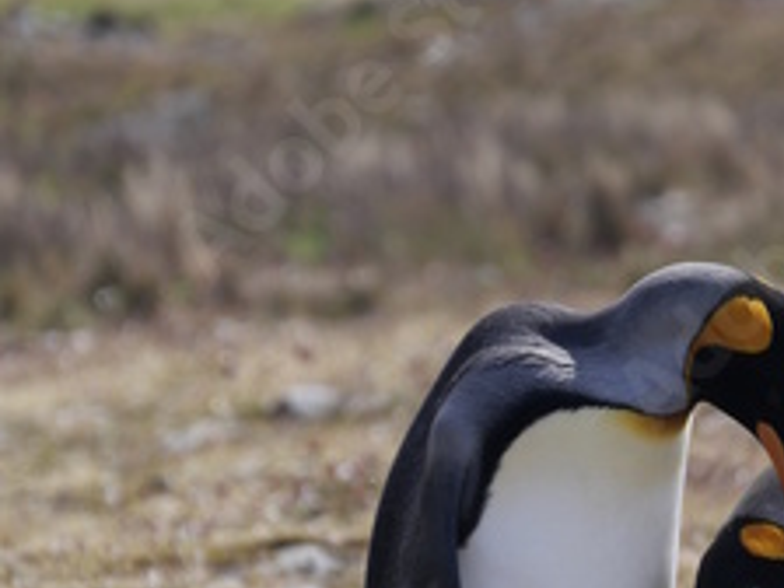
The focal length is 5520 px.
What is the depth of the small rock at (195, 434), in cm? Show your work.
Opposite edges: (163, 445), (236, 423)
True size: about 32.0 cm
Size in the image = sqrt((236 - 163)^2 + (445 - 423)^2) = 76 px
Distance from the camera = focal length * true size / size in the image = 5520 * 32.0 / 76 = 2324.2 cm
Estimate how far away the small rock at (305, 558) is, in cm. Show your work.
Opposite edges: (275, 554), (337, 564)
True size: about 21.1 cm
Size in the image = sqrt((337 - 275)^2 + (564 - 554)^2) = 63 px
Distance from the camera = focal length * true size / size in the image = 5520 * 21.1 / 63 = 1848.8 cm
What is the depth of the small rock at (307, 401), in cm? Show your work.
Opposite edges: (272, 401), (345, 401)
True size: about 31.5 cm
Size in the image = 345 - 272 = 73 px
Distance from the camera = focal length * true size / size in the image = 5520 * 31.5 / 73 = 2381.9 cm
